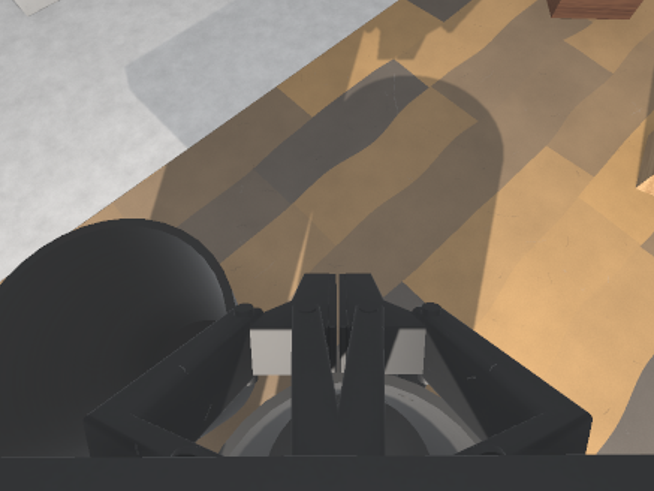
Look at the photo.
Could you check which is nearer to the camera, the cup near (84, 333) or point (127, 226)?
Point (127, 226)

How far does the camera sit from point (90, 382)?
16.9 centimeters

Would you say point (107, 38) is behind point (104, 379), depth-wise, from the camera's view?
Yes

